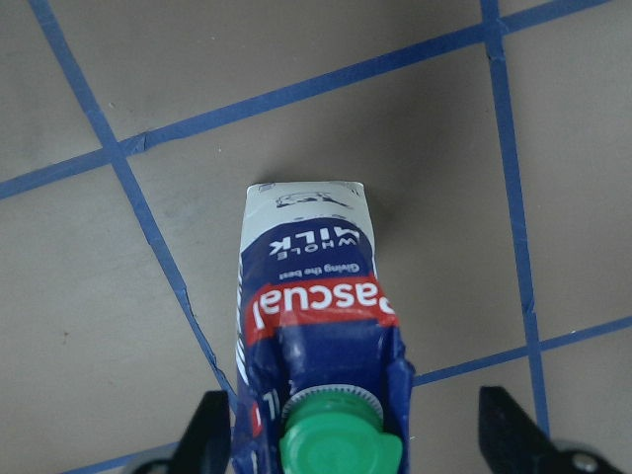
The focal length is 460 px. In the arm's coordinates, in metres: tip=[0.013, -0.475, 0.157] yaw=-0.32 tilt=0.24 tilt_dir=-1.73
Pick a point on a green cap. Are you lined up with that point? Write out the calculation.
Green cap: at (332, 436)
Going straight down, the gripper lands at: (351, 402)
Gap right in the image ≈ -0.009 m
Gap up in the image ≈ 0.013 m, ignoring height (the point only appears below the landing spot because of the viewpoint)
Image right, in the arm's axes = (cos(yaw), sin(yaw)) = (cos(-0.32), sin(-0.32)) = (0.949, -0.315)
Image up, in the arm's axes = (-sin(yaw), cos(yaw)) = (0.315, 0.949)
Move = gap right · image right + gap up · image up = -0.009 · (0.949, -0.315) + 0.013 · (0.315, 0.949) = (-0.004, 0.015) m
New position = tip + move = (0.013, -0.475) + (-0.004, 0.015) = (0.009, -0.460) m
Length of the move = √((-0.004)² + 0.015²) = 0.016 m
Lined up (within 0.02 m)? 0.016 < 0.02, so yes
